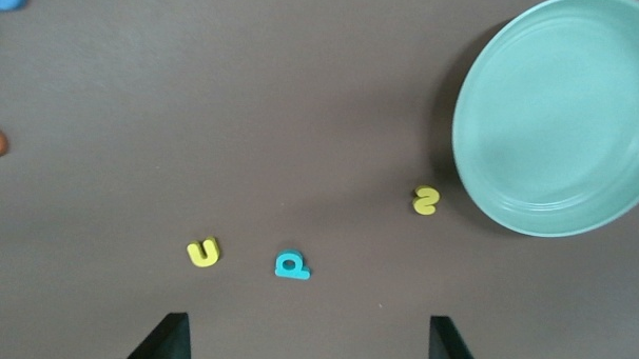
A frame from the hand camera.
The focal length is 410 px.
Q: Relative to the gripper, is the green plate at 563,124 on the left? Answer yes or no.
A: no
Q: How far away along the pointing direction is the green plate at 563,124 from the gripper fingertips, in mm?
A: around 193 millimeters
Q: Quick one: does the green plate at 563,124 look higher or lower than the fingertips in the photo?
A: higher
